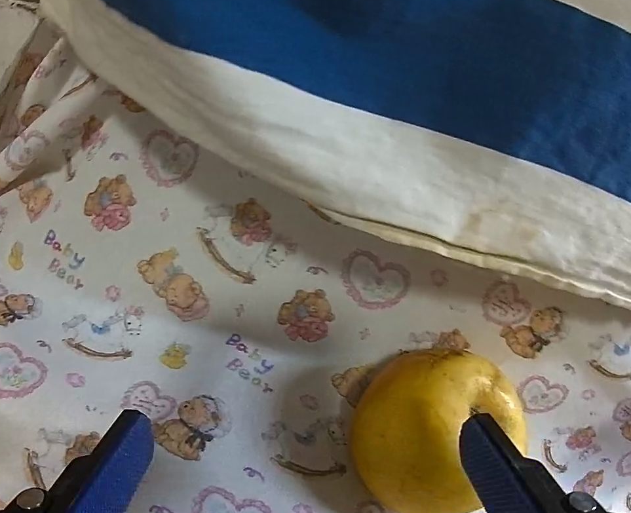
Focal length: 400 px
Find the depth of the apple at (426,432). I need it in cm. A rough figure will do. 15 cm
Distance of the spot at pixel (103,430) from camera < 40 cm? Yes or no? Yes
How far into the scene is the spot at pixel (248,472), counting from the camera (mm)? 164 mm
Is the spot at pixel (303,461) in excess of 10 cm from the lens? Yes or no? Yes
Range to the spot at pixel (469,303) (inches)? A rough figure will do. 8 in
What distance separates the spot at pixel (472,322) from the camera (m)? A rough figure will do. 0.21 m
